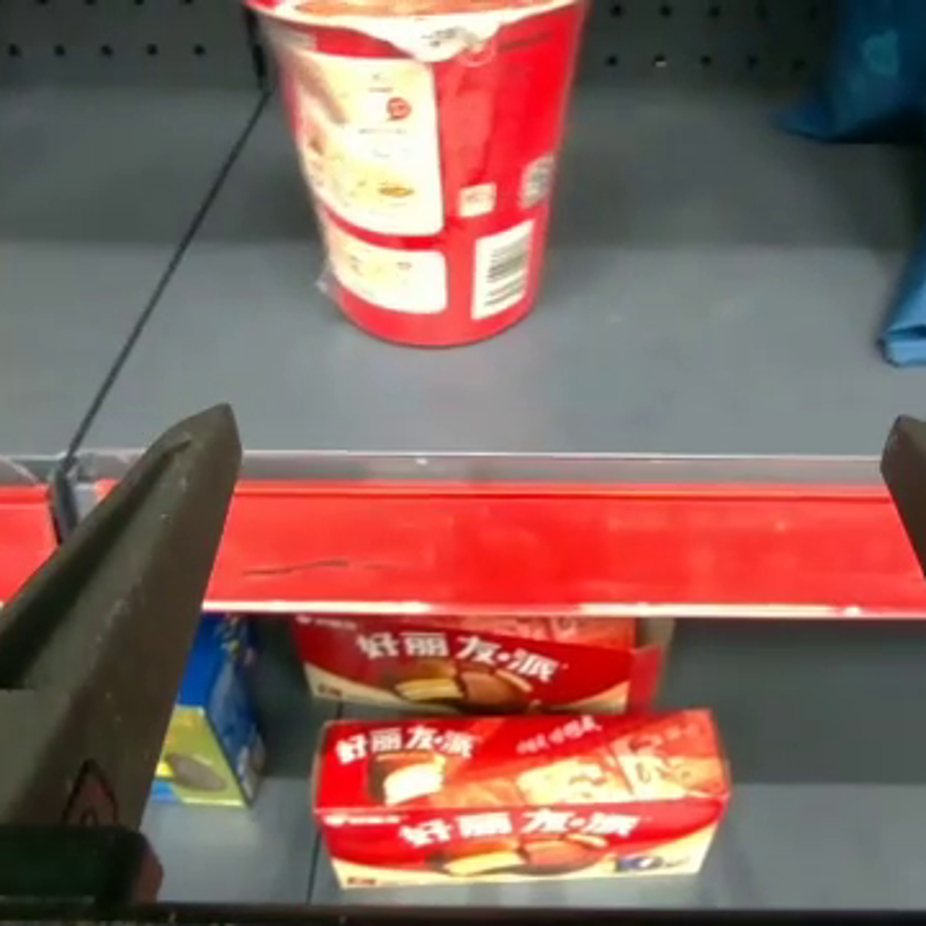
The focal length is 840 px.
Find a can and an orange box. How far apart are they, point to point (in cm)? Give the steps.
Can: at (428, 81), depth ≈ 21.2 cm
Orange box: at (456, 798), depth ≈ 50.2 cm
Difference across the image ≈ 30.0 cm
Depth difference = 50.2 − 21.2 = 29.0 cm
Straight-line distance = √(difference across the image² + depth difference²) = √(30.0² + 29.0²) = 41.7 cm
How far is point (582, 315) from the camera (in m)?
0.302
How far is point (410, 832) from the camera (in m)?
0.512
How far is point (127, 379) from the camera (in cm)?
27.7
